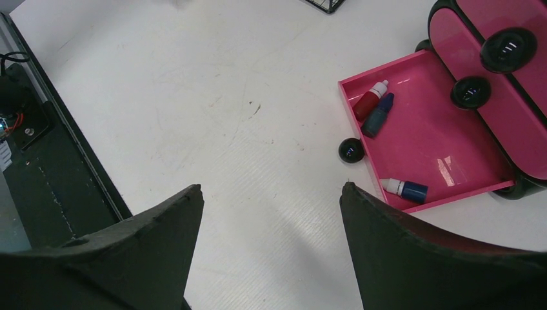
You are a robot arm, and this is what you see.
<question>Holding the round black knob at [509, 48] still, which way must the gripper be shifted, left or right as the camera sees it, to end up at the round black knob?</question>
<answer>Right</answer>
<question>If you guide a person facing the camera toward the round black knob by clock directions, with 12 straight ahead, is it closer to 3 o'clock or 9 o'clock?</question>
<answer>9 o'clock</answer>
